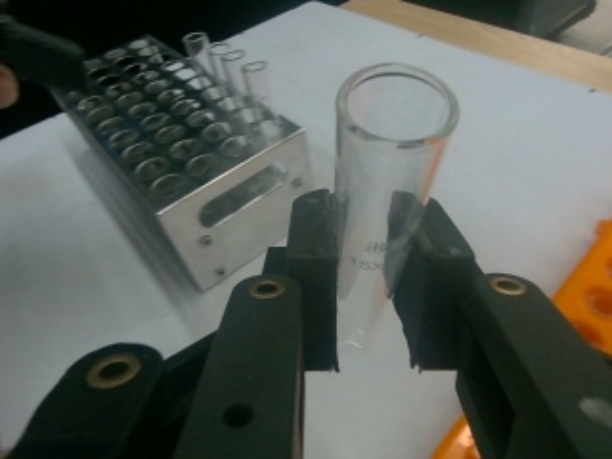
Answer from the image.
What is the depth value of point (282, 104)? About 16.4 inches
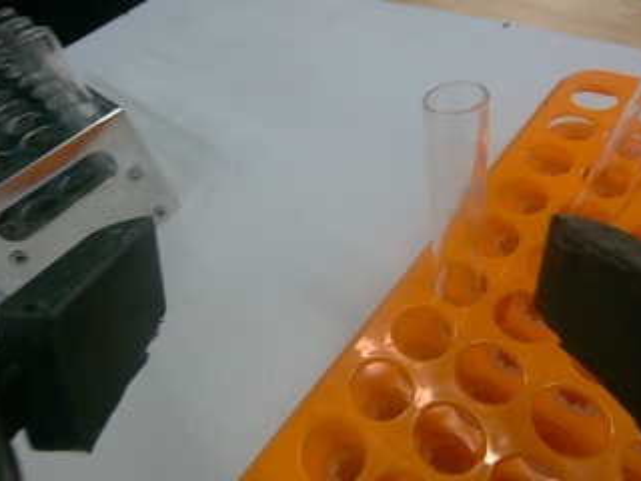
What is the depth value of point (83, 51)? About 17.8 inches
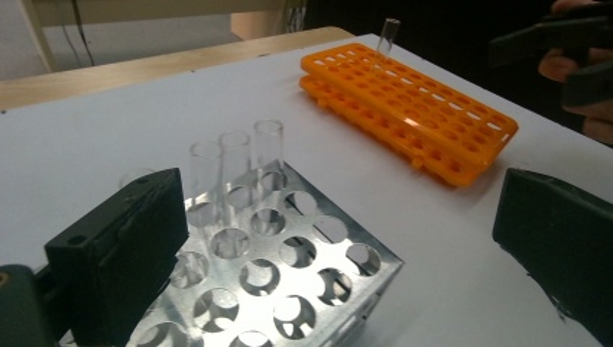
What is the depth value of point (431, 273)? About 9.8 inches
